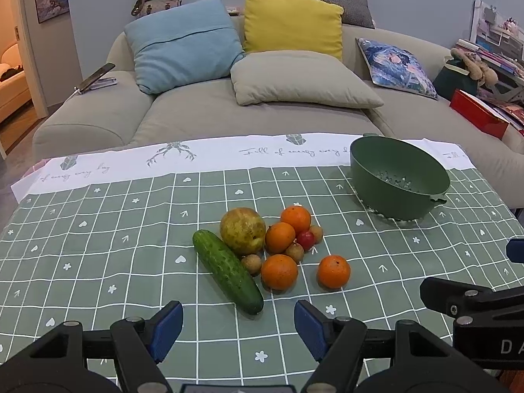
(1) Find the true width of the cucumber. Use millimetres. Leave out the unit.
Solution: 38
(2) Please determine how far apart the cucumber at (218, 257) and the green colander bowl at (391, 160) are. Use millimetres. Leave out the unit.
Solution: 417
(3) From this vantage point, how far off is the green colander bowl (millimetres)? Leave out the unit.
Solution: 515
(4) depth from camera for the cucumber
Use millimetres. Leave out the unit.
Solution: 361
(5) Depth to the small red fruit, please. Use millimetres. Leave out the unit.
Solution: 395
